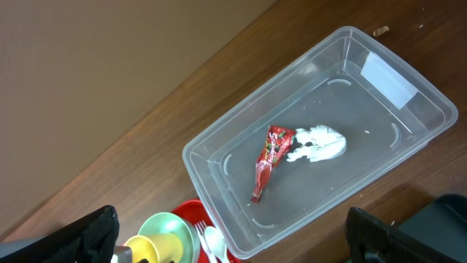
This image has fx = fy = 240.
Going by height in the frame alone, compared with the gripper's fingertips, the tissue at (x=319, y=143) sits higher.
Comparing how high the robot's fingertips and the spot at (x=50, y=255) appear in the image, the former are higher.
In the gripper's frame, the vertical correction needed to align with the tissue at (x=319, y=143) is 4.0 inches down.
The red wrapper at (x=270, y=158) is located 12.3 inches from the end effector's fingertips.
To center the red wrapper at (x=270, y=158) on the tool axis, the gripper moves 2.5 inches right and 5.4 inches down.
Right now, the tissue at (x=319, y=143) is 12.3 inches from the gripper tips.
